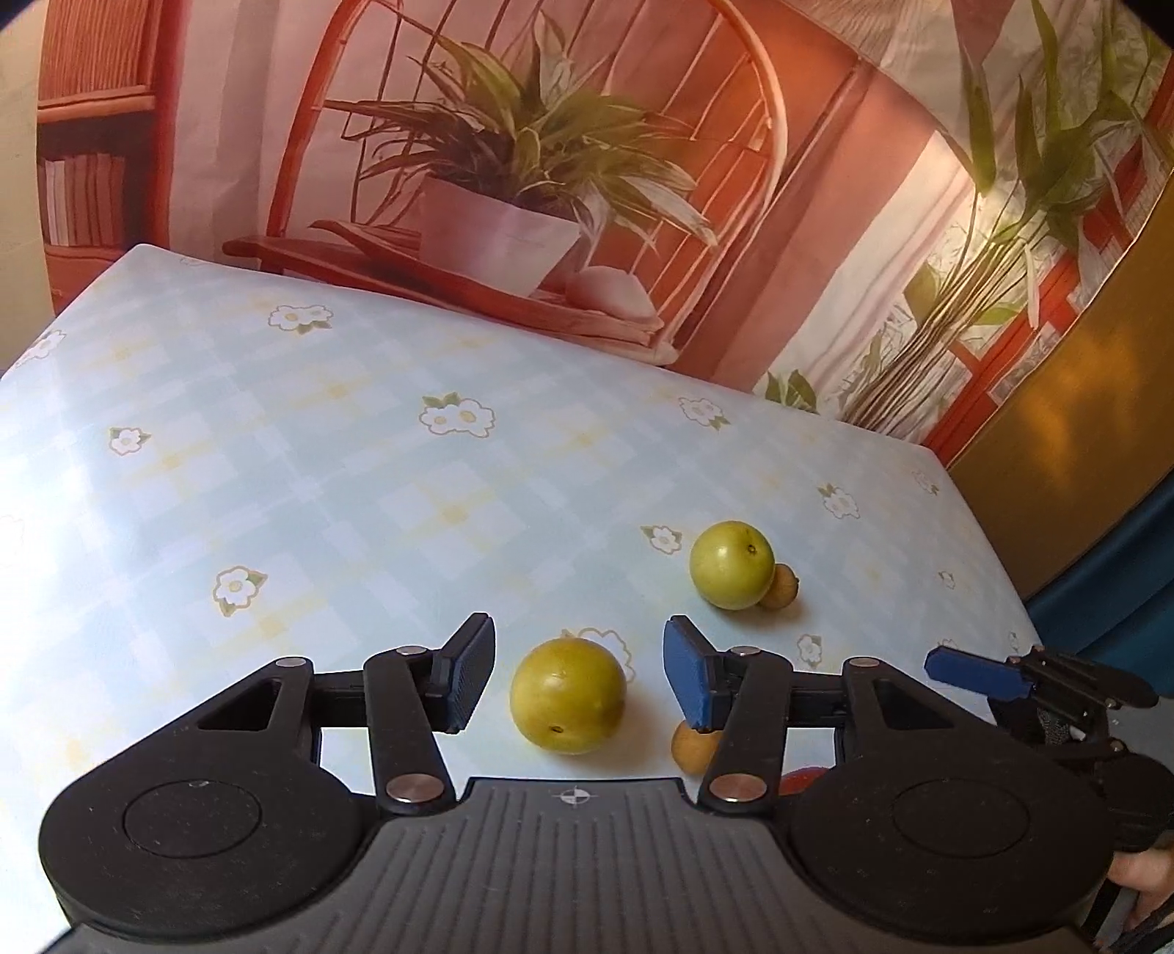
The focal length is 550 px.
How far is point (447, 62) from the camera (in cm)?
31.2
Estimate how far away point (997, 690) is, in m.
0.197
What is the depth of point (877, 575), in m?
0.376
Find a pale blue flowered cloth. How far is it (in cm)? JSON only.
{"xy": [293, 478], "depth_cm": 24.7}
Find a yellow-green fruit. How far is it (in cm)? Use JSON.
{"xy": [566, 694], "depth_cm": 18.9}
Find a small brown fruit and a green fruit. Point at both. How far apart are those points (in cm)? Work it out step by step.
Small brown fruit: at (781, 587), depth ≈ 29.4 cm
Green fruit: at (731, 565), depth ≈ 27.3 cm
Difference across the image ≈ 4.0 cm
Depth difference = 29.4 − 27.3 = 2.1 cm
Distance = √(difference across the image² + depth difference²) = √(4.0² + 2.1²) = 4.5 cm
